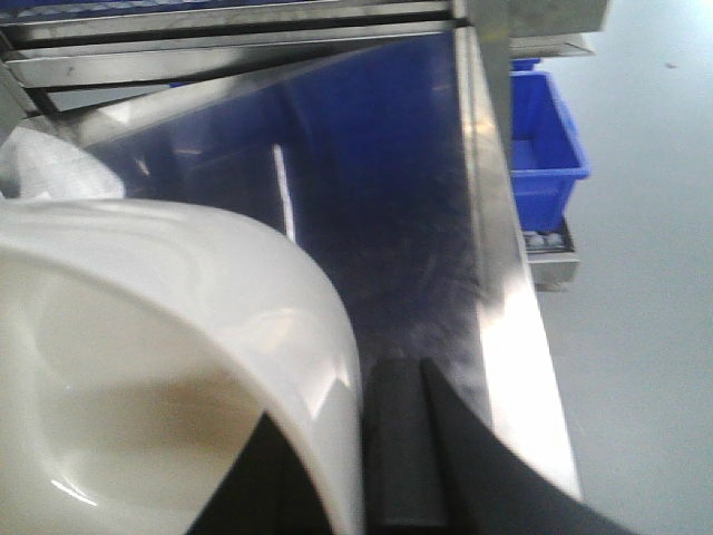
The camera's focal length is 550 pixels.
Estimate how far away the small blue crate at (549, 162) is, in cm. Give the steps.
Real span ≈ 36.0 cm
Opposite edges: (549, 74), (550, 229)
Span in the image = sqrt((550 - 549)^2 + (229 - 74)^2) = 155 px
Depth = focal length * real span / span in the image = 550 * 36.0 / 155 = 127.7 cm
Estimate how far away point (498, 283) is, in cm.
36.1
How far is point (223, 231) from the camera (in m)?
0.116
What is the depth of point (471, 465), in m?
0.075
